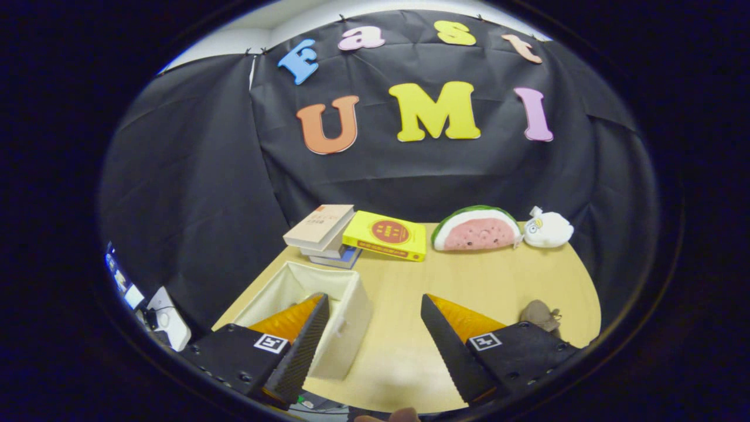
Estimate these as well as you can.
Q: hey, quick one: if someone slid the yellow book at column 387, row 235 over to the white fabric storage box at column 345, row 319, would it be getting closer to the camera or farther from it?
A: closer
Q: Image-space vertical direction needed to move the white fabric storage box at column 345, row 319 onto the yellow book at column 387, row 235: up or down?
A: up
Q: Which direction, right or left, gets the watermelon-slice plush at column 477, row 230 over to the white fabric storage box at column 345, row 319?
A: left
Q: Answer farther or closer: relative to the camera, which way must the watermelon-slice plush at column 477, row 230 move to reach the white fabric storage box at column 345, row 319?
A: closer
